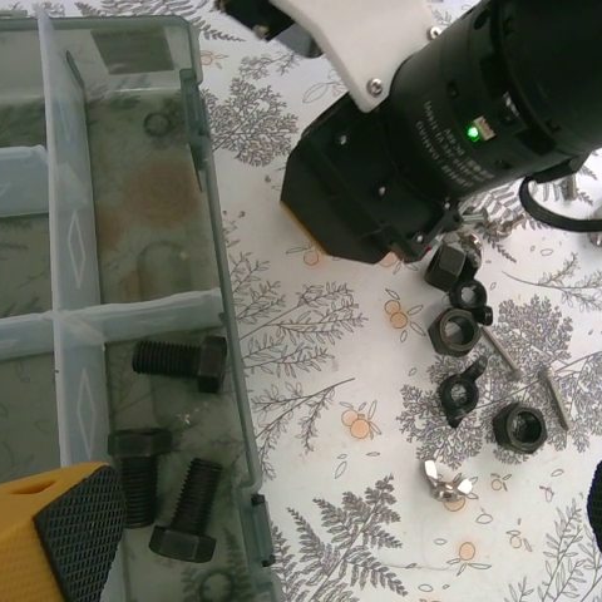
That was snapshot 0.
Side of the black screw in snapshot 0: left.
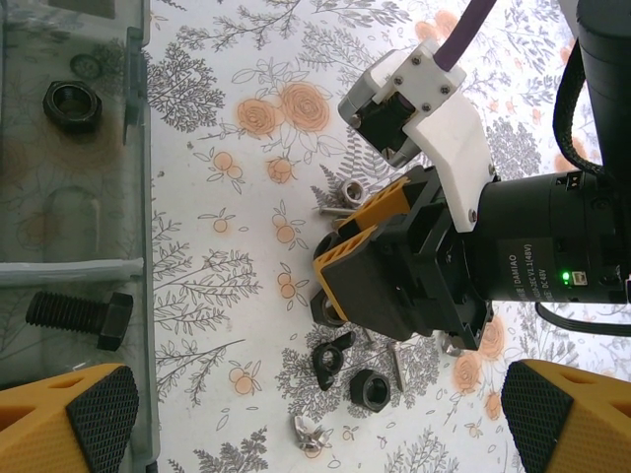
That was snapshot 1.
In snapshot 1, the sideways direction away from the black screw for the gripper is right.
